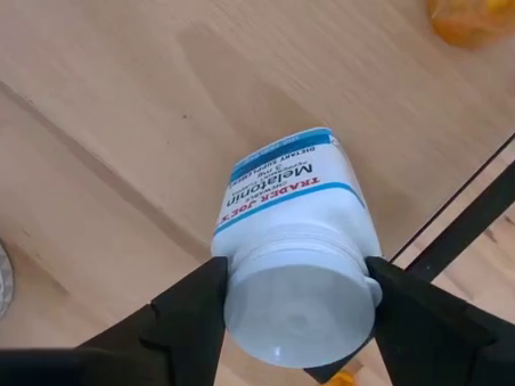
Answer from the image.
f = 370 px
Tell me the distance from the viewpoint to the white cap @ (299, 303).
Approx. 9.0 centimetres.
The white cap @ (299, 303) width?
Approx. 3.6 centimetres.
